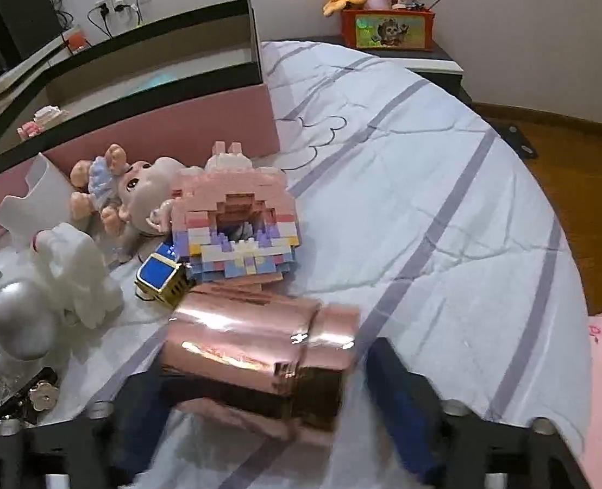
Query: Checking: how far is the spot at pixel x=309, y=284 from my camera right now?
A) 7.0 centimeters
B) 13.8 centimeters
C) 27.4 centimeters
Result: B)
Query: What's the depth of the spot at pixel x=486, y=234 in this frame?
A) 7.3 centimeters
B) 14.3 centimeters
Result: B)
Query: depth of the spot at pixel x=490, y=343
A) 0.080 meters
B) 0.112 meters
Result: B)
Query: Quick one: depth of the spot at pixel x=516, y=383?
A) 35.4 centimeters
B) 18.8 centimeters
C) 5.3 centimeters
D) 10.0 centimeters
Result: D)
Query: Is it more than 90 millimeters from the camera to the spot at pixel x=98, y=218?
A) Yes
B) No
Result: A)
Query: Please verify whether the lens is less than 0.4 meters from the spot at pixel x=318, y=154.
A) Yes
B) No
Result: A)
